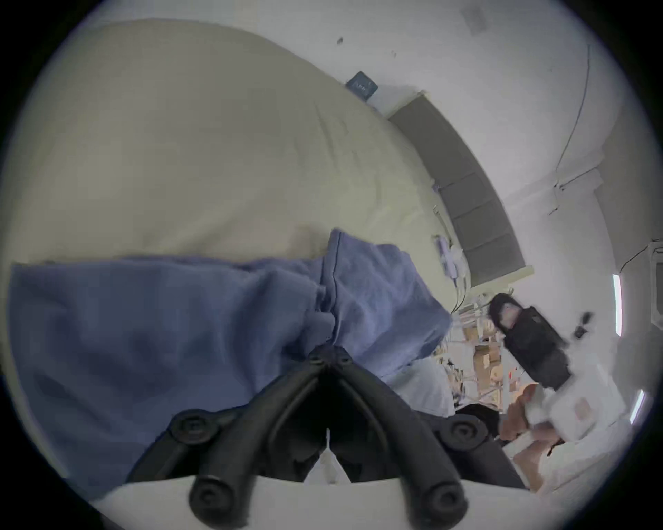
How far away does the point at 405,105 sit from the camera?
89.7 cm

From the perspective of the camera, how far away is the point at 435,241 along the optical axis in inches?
22.17

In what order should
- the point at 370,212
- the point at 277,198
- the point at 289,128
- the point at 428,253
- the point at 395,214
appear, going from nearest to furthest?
the point at 277,198 < the point at 289,128 < the point at 370,212 < the point at 395,214 < the point at 428,253

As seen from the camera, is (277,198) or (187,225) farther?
(277,198)

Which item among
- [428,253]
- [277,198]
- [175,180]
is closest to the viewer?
[175,180]

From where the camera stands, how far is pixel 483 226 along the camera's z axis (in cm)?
69.3

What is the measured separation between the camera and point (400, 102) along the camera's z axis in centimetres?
93.0

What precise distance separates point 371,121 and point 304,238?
675mm

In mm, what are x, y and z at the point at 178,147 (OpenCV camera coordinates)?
(-130, -100, 111)

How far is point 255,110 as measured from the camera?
18.8cm

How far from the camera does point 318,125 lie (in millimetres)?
284

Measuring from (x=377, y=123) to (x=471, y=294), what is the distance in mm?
852

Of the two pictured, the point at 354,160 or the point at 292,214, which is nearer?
the point at 292,214

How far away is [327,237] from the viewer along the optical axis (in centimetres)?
21.0

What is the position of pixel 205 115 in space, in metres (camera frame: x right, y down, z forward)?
(-0.132, -0.158, 0.135)

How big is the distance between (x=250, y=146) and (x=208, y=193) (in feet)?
0.263

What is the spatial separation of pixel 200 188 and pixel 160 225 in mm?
44

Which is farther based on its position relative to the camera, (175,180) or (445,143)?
(445,143)

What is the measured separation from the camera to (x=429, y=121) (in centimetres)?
81.5

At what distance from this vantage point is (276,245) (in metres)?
0.161

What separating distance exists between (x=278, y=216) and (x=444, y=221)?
0.780 meters

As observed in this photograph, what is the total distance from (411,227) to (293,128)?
1.089 feet

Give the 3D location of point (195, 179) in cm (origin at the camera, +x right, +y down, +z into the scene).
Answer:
(-10.7, -6.8, 12.0)
